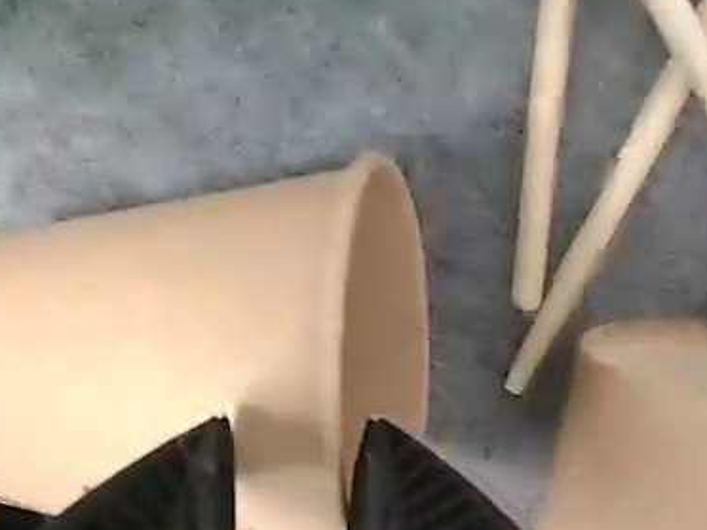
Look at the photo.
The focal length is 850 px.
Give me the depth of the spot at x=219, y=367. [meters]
0.142 meters.
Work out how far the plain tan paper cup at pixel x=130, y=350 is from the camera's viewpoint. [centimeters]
Depth: 15.0 centimeters.
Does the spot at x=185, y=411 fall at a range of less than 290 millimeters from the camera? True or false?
true
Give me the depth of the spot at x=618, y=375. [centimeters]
It's about 14.2 centimeters away.
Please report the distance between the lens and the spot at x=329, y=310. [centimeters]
13.4 centimeters or so.
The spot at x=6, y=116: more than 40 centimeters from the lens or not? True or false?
false
